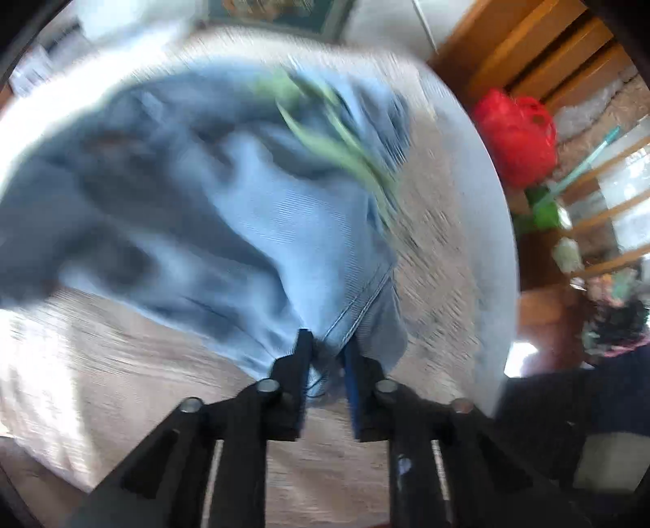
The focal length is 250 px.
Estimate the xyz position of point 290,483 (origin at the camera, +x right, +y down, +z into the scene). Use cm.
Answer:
(-3.2, 19.2, 16.7)

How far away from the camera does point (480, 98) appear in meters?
0.497

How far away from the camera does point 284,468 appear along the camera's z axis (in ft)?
0.561

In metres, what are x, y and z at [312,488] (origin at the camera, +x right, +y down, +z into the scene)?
(-0.012, 0.203, 0.171)

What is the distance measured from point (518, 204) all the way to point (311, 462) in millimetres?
991

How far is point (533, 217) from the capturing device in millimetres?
719

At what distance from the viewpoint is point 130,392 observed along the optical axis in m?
0.143

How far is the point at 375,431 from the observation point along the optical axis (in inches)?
2.49

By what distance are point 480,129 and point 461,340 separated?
0.622 m

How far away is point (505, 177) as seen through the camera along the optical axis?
1.934 ft

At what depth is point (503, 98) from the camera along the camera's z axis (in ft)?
1.370

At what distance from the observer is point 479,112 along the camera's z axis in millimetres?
509

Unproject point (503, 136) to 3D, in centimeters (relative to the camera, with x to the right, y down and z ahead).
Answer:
(49.4, -38.1, 48.0)

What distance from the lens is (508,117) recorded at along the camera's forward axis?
1.431ft
